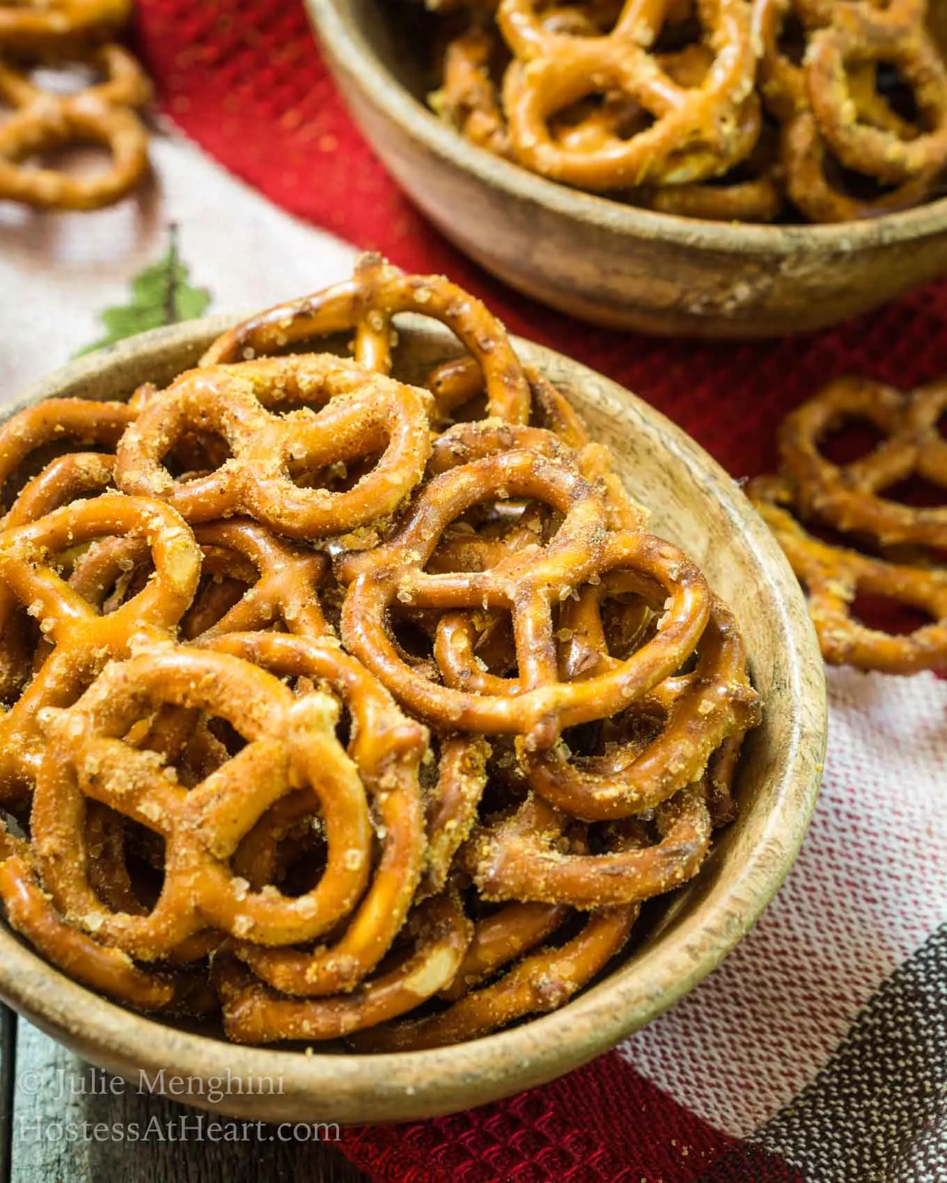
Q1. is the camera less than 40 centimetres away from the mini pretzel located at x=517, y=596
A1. Yes

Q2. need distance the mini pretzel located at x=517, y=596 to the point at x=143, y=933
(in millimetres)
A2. Roughly 61 millimetres.

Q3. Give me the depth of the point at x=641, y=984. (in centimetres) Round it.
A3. It's 22 centimetres away.

